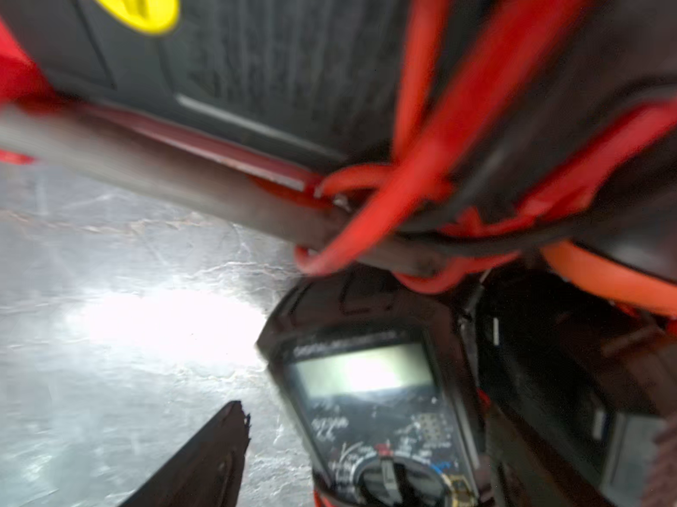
1. Where is the yellow sticker seen at (151, 17) left-right relative to the gripper fingers, and how far? A rough figure will do.
3 cm to the left.
2. Does the dark multimeter seen at (361, 349) lie closer than 1 cm to the tips of the claw? Return a boolean.
False
